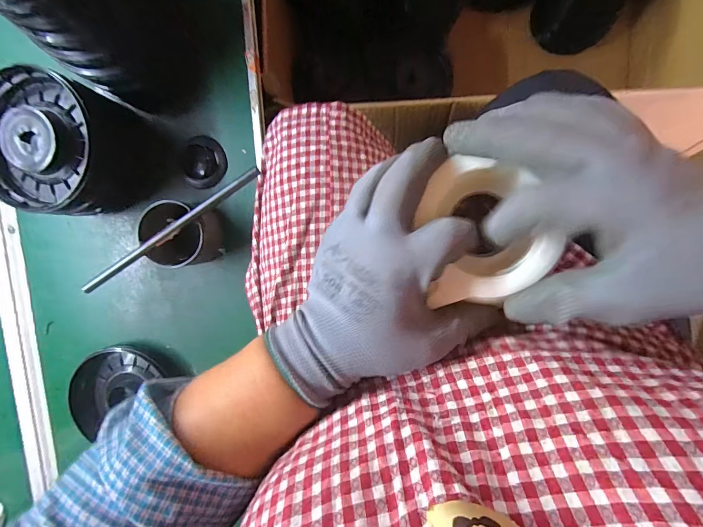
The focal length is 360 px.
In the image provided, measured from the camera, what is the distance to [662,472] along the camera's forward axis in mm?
136

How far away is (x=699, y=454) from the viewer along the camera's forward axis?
0.136m

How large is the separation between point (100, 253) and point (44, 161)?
141mm

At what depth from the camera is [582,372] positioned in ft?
0.605

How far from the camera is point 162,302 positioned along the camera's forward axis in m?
0.463

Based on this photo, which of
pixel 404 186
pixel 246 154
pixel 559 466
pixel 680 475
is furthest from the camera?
pixel 246 154

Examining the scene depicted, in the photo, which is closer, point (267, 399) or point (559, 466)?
point (559, 466)

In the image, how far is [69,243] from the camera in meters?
0.464

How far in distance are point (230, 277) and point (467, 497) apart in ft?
1.247

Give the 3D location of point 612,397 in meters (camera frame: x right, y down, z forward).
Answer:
(0.118, 0.061, 0.164)

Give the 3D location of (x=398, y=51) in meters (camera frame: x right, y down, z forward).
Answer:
(0.079, -0.361, 0.618)

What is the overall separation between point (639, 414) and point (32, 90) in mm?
552

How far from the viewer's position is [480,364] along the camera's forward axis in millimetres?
214

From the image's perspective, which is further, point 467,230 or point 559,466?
point 467,230

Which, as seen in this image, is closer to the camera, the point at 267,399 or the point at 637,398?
the point at 637,398

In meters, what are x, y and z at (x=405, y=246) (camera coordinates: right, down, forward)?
(0.030, -0.009, 0.199)

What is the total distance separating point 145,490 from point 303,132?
0.306 meters

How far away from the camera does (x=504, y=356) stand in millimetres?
210

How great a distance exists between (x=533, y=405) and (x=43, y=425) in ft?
1.974

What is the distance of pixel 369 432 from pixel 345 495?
0.036m

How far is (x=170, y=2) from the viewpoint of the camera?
372 millimetres

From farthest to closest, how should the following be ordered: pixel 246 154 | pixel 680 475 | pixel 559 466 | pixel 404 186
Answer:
pixel 246 154
pixel 404 186
pixel 559 466
pixel 680 475

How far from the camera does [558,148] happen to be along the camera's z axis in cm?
17.7
